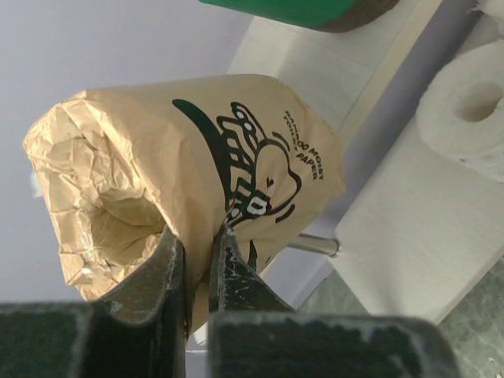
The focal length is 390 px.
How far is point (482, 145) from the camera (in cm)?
33.9
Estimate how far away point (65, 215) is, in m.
0.143
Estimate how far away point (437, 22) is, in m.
0.488
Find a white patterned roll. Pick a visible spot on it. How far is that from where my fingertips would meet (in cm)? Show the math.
Where the fingertips would meet: at (225, 236), depth ≈ 14.9 cm
White patterned roll: at (478, 117), depth ≈ 35.3 cm
Ahead = object depth − fingertip depth = 35.3 − 14.9 = 20.4 cm
Right of the fingertips ≈ 23.4 cm
Down from the fingertips ≈ -8.3 cm
Straight-line distance = √(ahead² + right² + down²) = √(20.4² + 23.4² + (-8.3)²) = 32.1 cm
